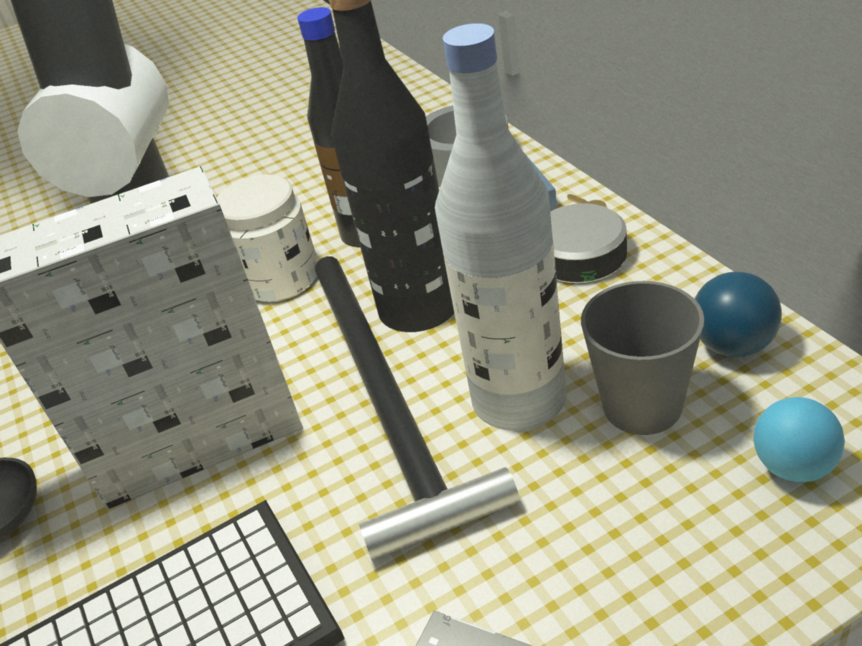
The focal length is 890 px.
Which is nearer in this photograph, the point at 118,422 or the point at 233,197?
the point at 118,422

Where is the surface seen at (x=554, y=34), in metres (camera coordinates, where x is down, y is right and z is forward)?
(-1.036, 0.445, 3.197)

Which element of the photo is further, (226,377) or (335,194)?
(335,194)

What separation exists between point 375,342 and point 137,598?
0.275 metres

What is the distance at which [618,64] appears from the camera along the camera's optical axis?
2943mm

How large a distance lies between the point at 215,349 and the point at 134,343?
5.7cm

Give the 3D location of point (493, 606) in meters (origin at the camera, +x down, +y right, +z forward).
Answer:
(0.182, 0.040, 0.573)

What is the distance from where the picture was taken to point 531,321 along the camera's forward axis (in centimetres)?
61.6

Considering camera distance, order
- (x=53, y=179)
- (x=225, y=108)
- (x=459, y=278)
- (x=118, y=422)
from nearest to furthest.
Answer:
(x=459, y=278) < (x=118, y=422) < (x=53, y=179) < (x=225, y=108)

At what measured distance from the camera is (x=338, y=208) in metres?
0.880

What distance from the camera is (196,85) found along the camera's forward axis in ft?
4.206

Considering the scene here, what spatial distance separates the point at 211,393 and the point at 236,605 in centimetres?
16.0

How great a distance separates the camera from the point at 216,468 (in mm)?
704

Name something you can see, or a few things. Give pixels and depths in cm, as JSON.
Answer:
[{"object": "bottle", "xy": [498, 249], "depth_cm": 57.2}, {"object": "box", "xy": [143, 336], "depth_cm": 61.5}]

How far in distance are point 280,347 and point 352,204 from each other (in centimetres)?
16.0

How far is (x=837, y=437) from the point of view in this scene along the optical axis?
1.889 feet

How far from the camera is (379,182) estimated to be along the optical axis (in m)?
0.690

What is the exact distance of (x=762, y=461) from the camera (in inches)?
23.60
